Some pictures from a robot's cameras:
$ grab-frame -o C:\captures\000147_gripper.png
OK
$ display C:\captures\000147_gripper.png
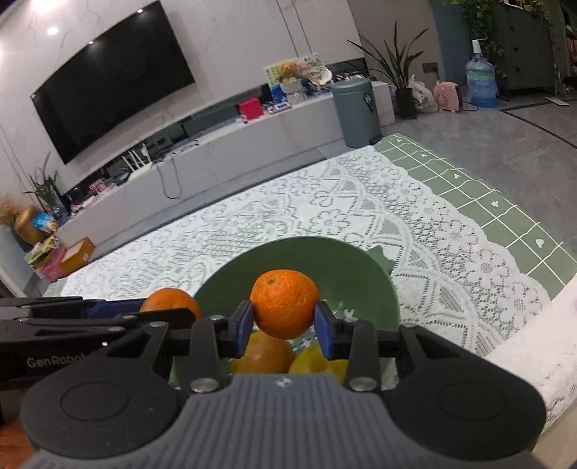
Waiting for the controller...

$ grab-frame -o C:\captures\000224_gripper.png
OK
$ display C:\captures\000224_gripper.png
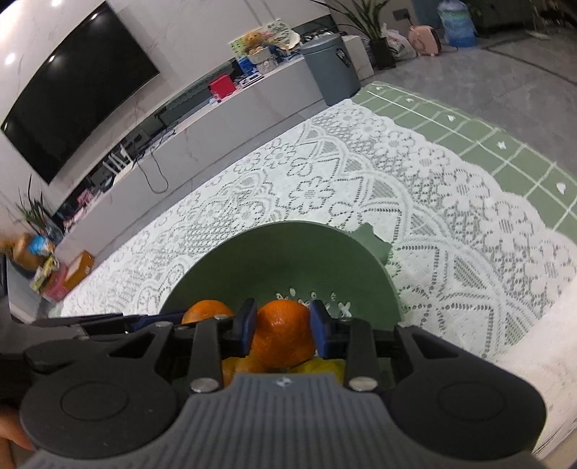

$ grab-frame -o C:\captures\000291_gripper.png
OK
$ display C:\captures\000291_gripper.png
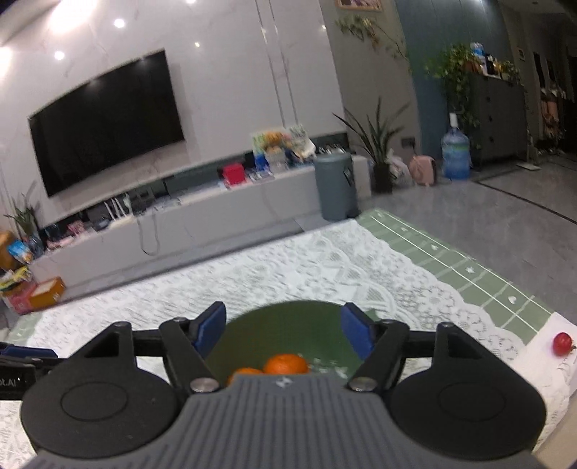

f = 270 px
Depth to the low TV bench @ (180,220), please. 1664 mm
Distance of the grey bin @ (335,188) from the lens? 1599 mm
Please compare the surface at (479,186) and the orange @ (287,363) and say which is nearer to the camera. The orange @ (287,363)
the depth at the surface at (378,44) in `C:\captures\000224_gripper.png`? 1381 mm
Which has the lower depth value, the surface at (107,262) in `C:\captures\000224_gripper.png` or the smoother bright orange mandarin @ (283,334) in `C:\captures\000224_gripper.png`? The smoother bright orange mandarin @ (283,334) in `C:\captures\000224_gripper.png`
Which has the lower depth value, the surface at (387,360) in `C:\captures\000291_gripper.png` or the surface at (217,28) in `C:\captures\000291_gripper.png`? The surface at (387,360) in `C:\captures\000291_gripper.png`
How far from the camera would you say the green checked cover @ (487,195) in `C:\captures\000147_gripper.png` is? 334 mm
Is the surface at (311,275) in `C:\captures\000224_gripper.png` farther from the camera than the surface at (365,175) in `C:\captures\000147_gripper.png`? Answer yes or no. No
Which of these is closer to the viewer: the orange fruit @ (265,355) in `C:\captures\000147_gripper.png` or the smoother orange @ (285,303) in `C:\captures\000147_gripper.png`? The smoother orange
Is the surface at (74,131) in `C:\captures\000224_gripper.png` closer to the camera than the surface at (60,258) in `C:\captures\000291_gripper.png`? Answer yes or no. Yes
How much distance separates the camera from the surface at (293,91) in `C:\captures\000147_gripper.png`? 1602 mm
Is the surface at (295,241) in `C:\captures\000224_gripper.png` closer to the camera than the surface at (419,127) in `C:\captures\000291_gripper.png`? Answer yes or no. Yes
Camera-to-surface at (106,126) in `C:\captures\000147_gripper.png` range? 1474 mm
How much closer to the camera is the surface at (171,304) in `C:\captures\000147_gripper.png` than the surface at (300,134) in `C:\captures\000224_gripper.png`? 308 mm
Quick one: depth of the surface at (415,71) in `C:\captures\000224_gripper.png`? 1334 mm
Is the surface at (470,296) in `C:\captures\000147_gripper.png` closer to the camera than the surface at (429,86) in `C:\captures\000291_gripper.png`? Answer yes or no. Yes
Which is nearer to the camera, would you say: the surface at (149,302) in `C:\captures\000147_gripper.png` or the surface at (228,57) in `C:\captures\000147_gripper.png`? The surface at (149,302) in `C:\captures\000147_gripper.png`
